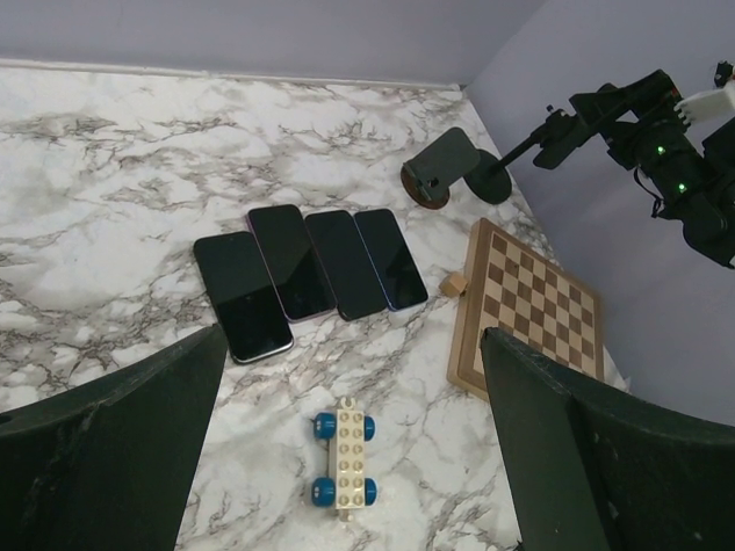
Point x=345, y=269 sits 22.7 inches from the camera.
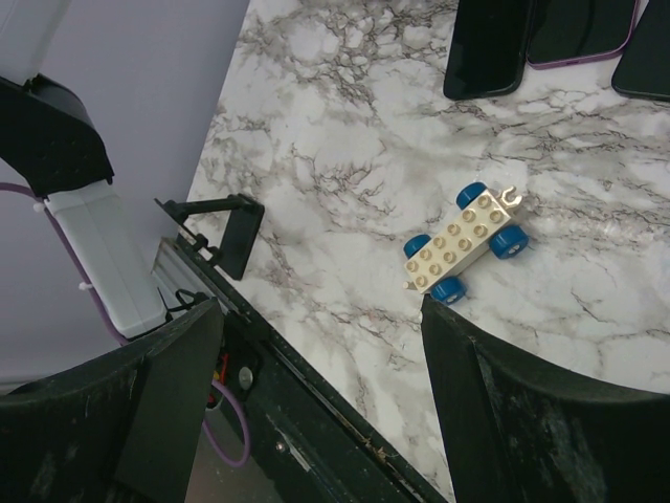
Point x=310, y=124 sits 20.4 inches from the camera.
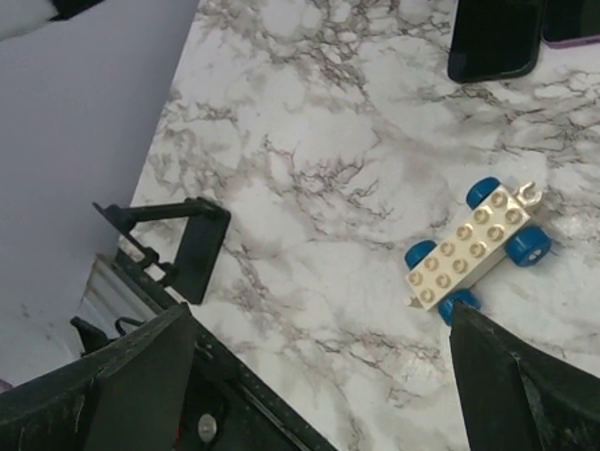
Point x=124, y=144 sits 30.7 inches from the camera.
